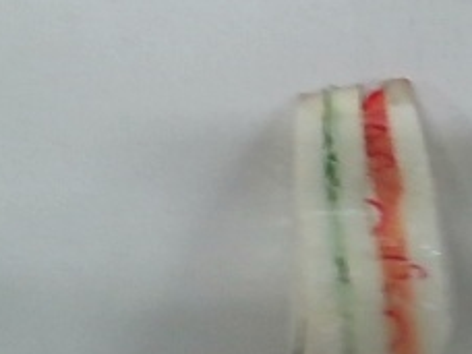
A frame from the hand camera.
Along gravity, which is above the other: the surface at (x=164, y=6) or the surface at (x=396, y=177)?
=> The surface at (x=396, y=177).
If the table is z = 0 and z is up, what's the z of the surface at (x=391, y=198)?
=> 4.1 centimeters.
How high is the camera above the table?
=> 33.1 centimeters.
